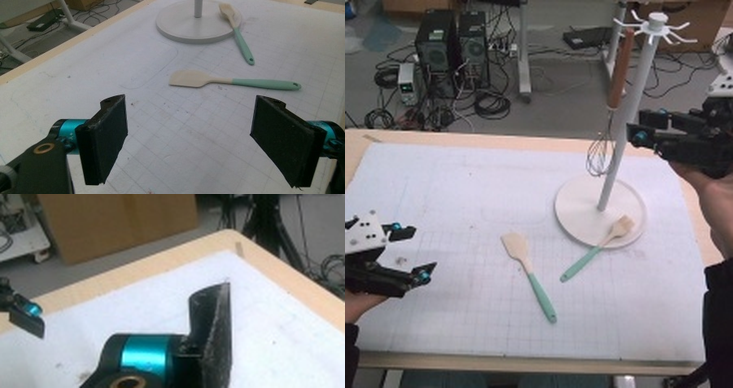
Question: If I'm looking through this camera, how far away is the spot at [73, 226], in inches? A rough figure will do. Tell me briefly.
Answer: 82 inches, roughly.

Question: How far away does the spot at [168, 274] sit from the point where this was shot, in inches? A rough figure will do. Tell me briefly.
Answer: Looks like 30 inches.

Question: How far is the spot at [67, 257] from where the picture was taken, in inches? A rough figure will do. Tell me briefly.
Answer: 84 inches, roughly.

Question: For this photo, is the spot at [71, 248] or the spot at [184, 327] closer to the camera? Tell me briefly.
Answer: The closer one is the spot at [184, 327].

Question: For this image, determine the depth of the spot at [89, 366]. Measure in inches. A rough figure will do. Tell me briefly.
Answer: Looks like 24 inches.

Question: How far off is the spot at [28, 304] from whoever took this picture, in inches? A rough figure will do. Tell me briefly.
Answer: I'd say 17 inches.

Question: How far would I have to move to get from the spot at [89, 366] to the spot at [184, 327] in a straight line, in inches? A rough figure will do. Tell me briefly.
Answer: Looks like 6 inches.

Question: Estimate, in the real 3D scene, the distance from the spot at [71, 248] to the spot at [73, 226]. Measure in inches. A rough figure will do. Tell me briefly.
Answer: Approximately 5 inches.

